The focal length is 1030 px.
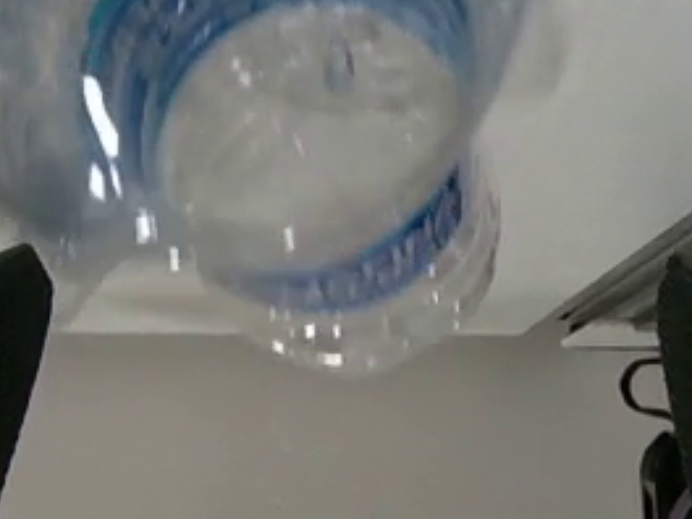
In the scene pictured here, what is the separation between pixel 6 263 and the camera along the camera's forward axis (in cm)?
14.2

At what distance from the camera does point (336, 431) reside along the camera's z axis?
1.02 m

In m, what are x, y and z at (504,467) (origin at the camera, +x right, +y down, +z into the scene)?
(0.154, 0.200, 1.012)

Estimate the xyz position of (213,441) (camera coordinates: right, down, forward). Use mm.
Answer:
(-127, 175, 1028)

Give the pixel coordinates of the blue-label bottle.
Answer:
(305, 121)

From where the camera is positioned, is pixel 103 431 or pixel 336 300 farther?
pixel 103 431

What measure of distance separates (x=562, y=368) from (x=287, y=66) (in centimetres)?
92.2

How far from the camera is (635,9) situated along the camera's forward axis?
196 millimetres

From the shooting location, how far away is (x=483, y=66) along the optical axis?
0.23 metres

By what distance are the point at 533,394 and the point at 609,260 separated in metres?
0.52

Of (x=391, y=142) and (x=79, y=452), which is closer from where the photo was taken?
(x=391, y=142)

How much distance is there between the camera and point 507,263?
0.54 m

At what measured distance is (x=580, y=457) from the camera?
3.318 feet

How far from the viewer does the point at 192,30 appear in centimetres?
13.8

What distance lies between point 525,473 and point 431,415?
0.11m

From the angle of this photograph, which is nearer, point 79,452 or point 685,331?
point 685,331

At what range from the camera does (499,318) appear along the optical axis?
0.83 metres

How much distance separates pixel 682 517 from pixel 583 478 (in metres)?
0.36
